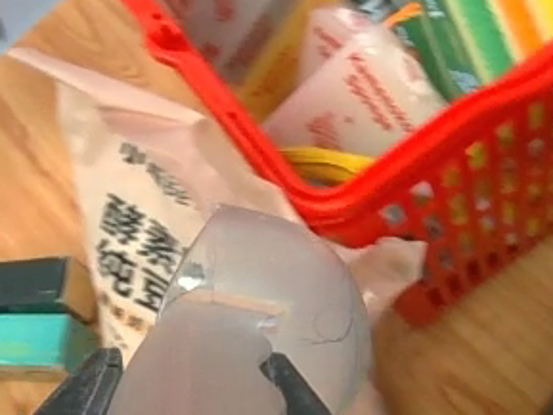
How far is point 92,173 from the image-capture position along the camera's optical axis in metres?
0.424

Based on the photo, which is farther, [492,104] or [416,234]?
[416,234]

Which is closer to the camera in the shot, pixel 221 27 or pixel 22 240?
pixel 221 27

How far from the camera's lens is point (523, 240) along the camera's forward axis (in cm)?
52.6

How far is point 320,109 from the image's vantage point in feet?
1.661

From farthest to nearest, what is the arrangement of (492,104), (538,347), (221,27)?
(221,27) > (538,347) > (492,104)

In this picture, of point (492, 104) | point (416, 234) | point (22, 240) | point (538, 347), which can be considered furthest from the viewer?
point (22, 240)

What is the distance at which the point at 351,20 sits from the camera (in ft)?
1.835

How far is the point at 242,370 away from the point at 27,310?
516 mm

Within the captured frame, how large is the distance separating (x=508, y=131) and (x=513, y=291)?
18.4 centimetres

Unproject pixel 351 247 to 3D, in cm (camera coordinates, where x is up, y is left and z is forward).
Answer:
(-1.9, -3.2, 37.5)

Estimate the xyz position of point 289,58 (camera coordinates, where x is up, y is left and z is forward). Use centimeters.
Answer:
(10.5, -0.8, 59.7)

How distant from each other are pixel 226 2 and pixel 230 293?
1.471 ft

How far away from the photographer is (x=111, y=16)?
0.804 m

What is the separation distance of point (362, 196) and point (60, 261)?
0.344 meters

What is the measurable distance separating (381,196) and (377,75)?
0.457ft

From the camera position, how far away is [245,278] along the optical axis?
171 mm

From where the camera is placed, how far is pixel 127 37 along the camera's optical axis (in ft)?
2.564

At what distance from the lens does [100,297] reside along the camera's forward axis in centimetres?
44.6

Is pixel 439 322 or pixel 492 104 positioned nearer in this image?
pixel 492 104

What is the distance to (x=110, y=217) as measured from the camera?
423 millimetres

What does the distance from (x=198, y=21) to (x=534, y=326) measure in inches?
12.16

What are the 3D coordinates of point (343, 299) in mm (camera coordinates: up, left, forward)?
(-20, -14, 183)
